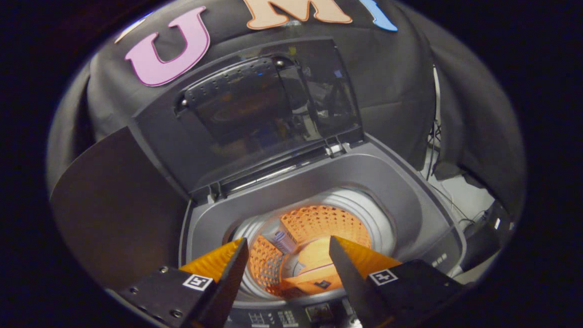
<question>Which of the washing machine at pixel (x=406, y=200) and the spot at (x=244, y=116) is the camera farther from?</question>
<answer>The spot at (x=244, y=116).</answer>
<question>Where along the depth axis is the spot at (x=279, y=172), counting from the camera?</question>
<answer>Approx. 28.6 cm.</answer>
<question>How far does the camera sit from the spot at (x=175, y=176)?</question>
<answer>Approx. 25.2 cm.</answer>
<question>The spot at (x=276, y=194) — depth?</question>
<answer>Approx. 28.2 cm.</answer>
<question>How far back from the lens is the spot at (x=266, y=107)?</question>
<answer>Approx. 22.7 cm.</answer>
